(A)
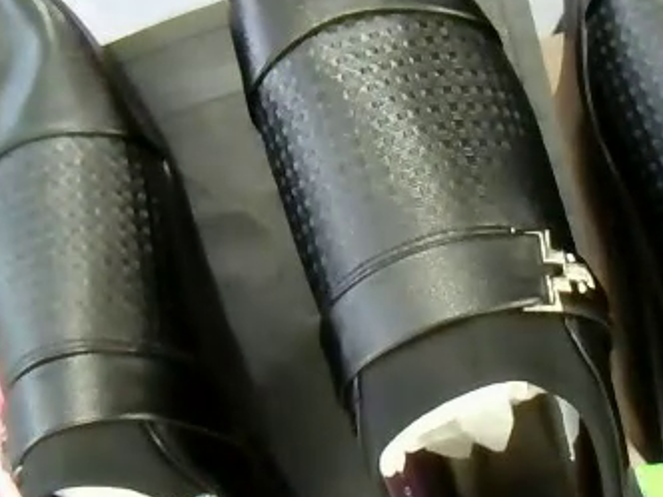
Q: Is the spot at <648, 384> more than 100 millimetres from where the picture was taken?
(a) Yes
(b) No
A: (a)
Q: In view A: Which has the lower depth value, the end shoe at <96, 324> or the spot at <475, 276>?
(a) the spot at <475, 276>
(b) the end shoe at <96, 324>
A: (a)
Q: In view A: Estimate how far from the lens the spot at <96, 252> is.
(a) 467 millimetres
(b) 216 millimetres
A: (b)
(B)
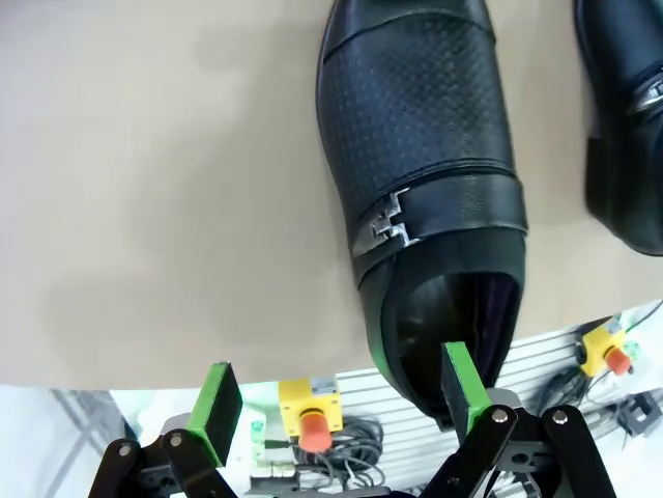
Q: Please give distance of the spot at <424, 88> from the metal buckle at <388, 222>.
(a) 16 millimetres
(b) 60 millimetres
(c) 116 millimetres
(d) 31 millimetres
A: (b)
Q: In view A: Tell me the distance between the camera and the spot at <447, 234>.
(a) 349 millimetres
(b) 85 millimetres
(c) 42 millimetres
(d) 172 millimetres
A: (d)
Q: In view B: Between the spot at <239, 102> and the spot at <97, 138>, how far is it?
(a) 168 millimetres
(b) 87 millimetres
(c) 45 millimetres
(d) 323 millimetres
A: (b)
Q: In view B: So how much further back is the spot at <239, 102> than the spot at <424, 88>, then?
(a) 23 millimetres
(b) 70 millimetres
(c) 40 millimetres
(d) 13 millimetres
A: (c)
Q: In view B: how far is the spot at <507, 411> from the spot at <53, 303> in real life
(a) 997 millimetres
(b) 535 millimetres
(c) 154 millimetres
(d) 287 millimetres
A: (d)
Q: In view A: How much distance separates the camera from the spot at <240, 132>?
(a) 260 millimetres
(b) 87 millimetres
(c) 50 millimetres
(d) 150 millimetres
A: (a)
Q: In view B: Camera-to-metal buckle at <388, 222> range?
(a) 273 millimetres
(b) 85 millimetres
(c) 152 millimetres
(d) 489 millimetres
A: (c)
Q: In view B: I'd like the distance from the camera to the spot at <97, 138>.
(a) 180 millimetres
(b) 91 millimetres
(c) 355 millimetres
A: (a)
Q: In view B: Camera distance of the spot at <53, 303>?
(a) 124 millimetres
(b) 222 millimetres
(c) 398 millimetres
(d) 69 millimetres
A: (b)
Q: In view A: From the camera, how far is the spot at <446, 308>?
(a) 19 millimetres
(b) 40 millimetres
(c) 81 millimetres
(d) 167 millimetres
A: (d)
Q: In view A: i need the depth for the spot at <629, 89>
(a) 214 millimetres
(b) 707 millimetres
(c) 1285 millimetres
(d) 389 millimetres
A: (a)
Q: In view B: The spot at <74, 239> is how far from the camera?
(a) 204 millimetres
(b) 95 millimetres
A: (a)
